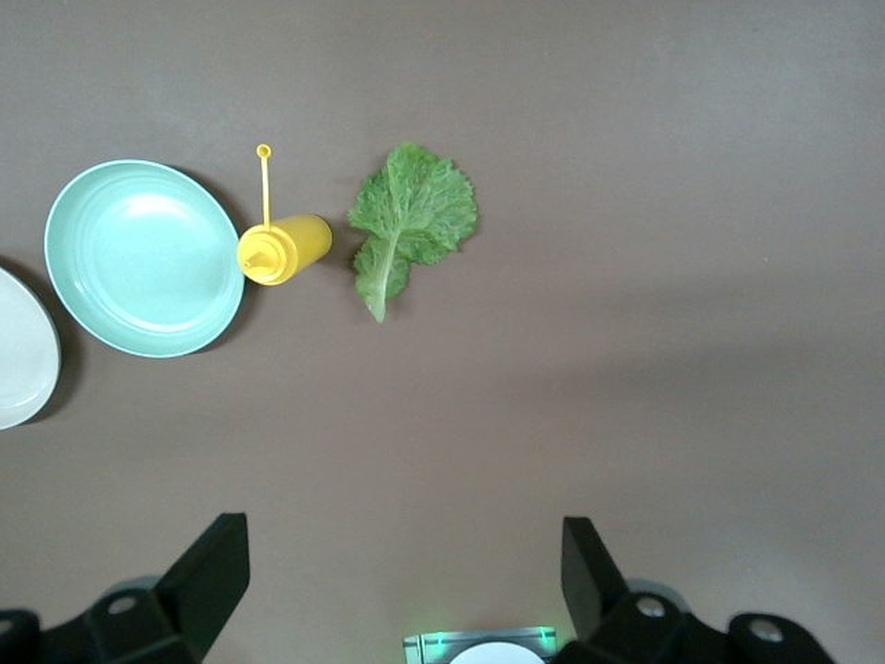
the mint-green plate at (143,266) span across	0.198 meters
sensor-to-lettuce leaf at (416,206) distance	0.526 meters
